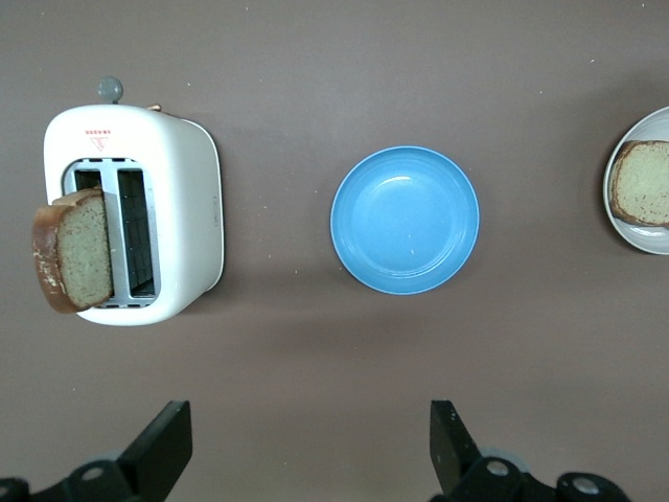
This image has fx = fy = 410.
To reach the white toaster from the image centre, should the gripper move away from or towards the image's left edge?
[A] away from [B] towards
[B] towards
Pick true or false: in the wrist camera view, the gripper is to the right of the white toaster.
[A] false [B] true
[B] true
